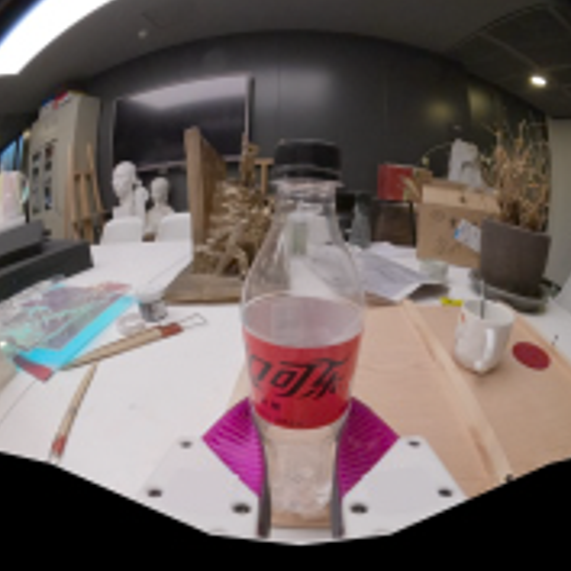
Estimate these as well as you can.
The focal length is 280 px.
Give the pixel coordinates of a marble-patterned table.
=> I don't see a marble-patterned table.
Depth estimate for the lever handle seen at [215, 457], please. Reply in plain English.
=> I can't tell, because I don't see any lever handle.
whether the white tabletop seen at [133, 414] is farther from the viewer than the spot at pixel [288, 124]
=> no
